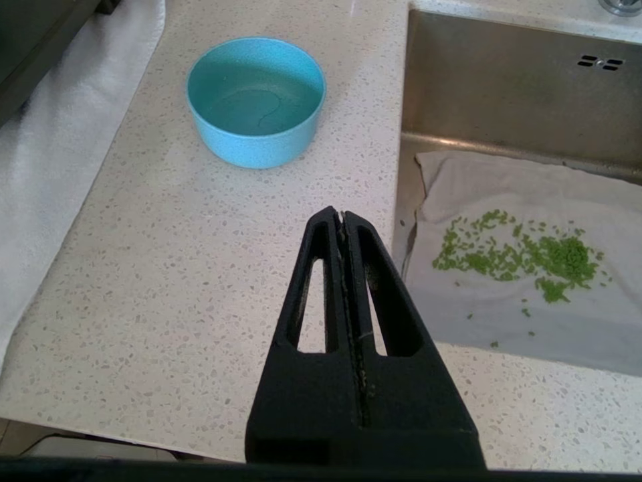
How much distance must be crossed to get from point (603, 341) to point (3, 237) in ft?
2.201

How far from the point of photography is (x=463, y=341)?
0.537 m

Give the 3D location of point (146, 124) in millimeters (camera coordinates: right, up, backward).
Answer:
(-158, 105, -385)

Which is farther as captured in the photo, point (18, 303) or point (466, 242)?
point (466, 242)

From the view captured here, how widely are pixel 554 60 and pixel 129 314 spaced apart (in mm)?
572

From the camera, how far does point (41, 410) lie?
0.901ft

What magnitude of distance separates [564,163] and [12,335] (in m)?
0.737

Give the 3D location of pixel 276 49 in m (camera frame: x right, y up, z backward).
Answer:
(-0.039, 0.165, -0.372)

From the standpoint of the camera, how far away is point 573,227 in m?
0.632

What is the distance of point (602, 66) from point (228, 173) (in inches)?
19.59

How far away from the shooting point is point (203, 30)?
17.66 inches

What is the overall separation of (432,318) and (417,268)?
0.071 m

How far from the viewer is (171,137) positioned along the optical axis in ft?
1.250

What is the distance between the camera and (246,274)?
1.077 feet

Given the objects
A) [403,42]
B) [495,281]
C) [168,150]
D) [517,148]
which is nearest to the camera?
[168,150]

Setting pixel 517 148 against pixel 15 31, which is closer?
pixel 15 31

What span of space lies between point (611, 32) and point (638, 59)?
0.188 ft

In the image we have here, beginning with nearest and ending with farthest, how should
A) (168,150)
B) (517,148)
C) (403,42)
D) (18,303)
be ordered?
(18,303)
(168,150)
(403,42)
(517,148)

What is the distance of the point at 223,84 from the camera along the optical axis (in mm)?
386

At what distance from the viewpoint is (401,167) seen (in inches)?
26.24

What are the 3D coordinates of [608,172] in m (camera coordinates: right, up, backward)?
(0.445, 0.106, -0.692)

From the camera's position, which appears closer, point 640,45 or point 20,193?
point 20,193

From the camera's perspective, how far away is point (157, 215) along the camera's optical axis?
344 millimetres
